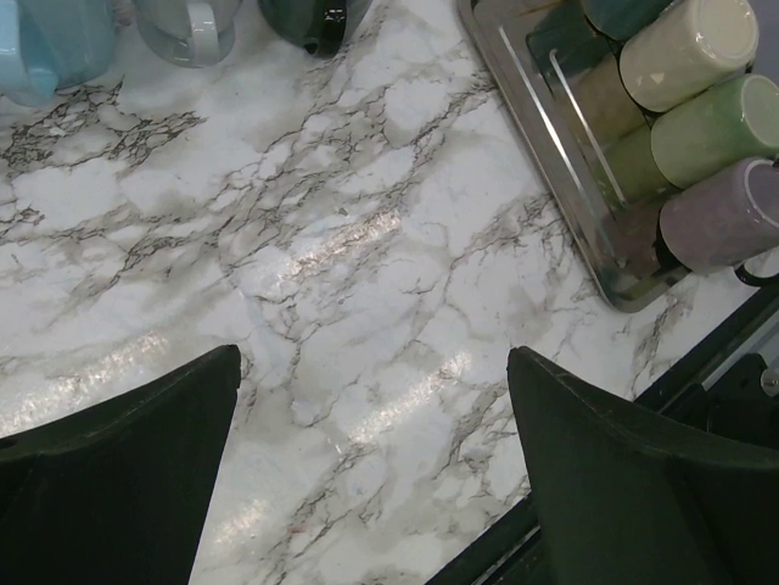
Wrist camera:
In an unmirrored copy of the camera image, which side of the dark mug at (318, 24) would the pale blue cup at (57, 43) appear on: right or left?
Left
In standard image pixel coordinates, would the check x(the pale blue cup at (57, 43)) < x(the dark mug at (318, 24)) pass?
Yes
